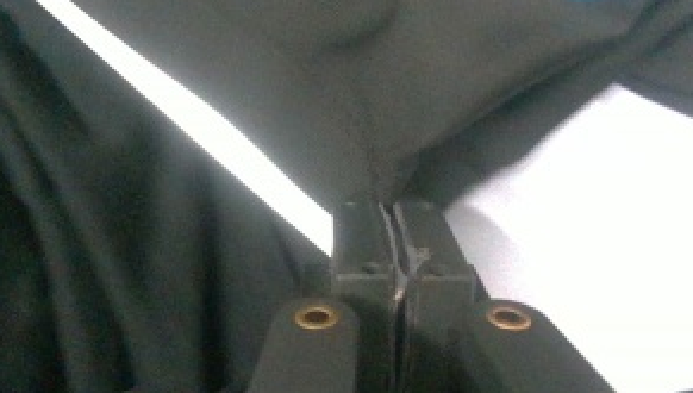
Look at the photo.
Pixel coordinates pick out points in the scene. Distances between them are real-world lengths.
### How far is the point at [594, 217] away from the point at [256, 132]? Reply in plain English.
Straight-line distance, the point at [594, 217] to the point at [256, 132]: 84 mm.

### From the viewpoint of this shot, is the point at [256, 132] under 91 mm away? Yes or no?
No

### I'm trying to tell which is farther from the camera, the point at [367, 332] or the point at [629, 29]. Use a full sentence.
Of the two, the point at [367, 332] and the point at [629, 29], the farther is the point at [629, 29].

